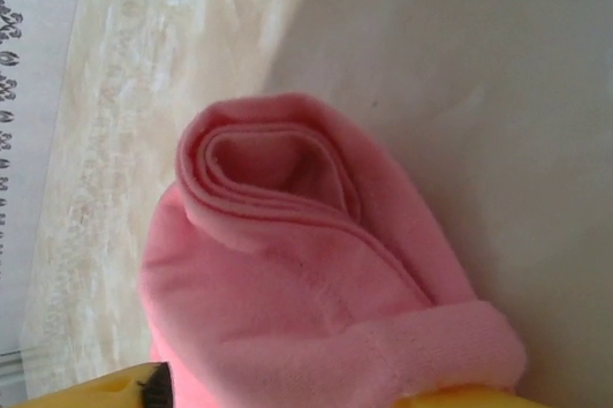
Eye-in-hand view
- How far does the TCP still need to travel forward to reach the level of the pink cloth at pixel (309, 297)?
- 0.9 centimetres
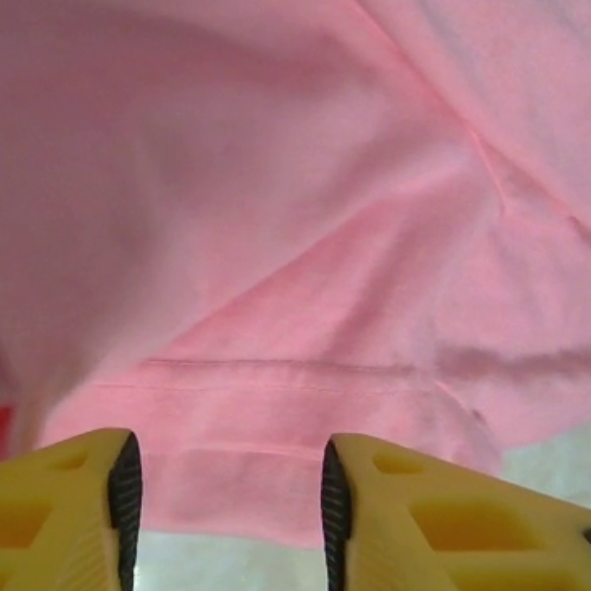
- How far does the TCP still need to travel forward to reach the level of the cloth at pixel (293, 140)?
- 8.7 centimetres
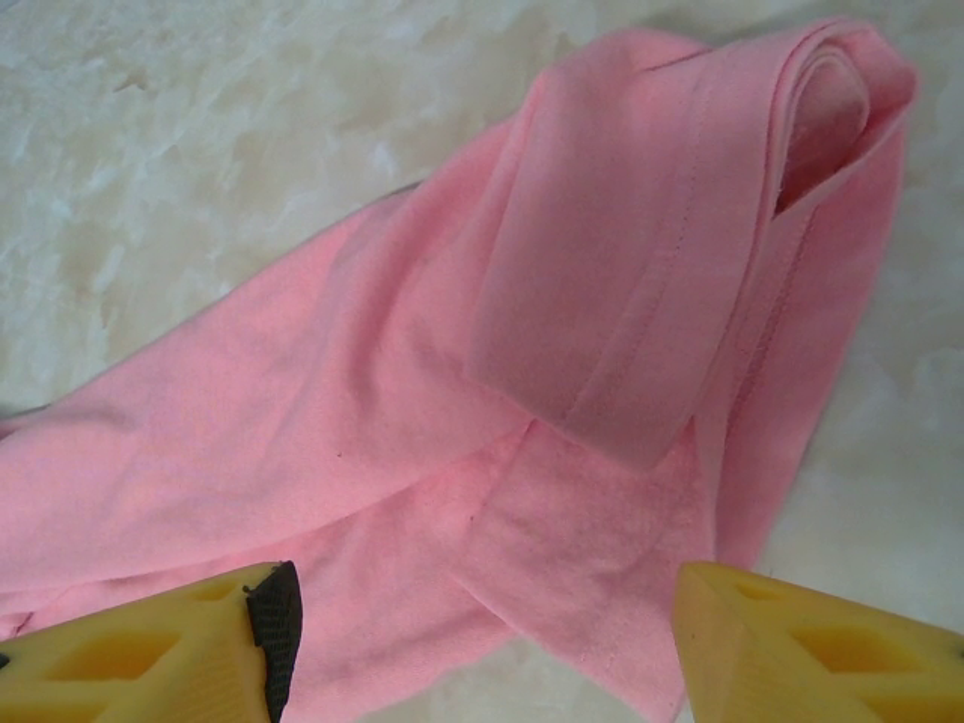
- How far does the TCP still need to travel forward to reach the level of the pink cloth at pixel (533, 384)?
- 6.5 centimetres
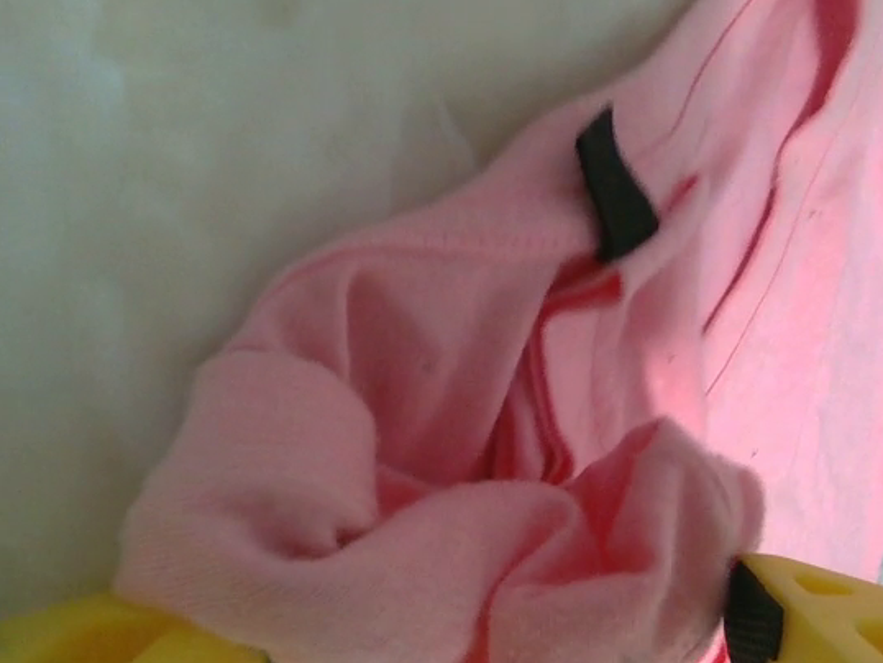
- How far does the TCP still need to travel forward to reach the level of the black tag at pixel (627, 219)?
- 3.7 centimetres
